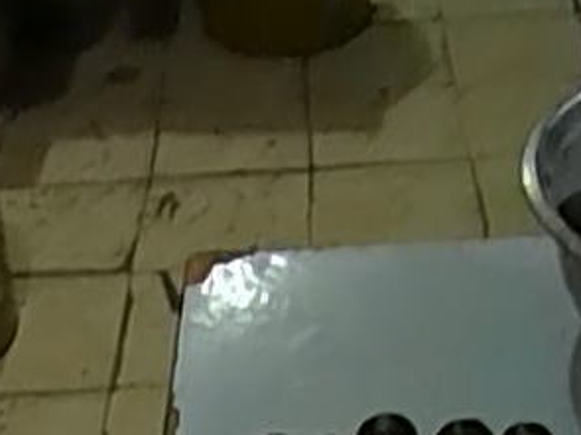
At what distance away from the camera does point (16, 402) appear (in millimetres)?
1989

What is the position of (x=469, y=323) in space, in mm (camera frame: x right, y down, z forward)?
(115, 68, 856)

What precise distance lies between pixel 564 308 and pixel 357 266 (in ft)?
0.51

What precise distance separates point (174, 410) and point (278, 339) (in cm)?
10.2

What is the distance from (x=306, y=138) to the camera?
8.459 feet

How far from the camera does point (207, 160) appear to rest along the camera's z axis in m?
2.44

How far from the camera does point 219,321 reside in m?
0.94

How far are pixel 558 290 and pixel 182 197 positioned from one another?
157.2 centimetres

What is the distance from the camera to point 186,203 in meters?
2.39

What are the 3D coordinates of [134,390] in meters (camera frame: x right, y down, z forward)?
(-0.223, 0.249, 1.934)

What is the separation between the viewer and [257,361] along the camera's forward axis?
89.4 centimetres

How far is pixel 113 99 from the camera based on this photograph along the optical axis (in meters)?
2.39

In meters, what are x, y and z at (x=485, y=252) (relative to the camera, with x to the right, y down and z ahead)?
(0.139, 0.025, 0.949)

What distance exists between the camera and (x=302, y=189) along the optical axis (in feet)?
8.15

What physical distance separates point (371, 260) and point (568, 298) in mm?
152

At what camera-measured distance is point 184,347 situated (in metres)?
0.92
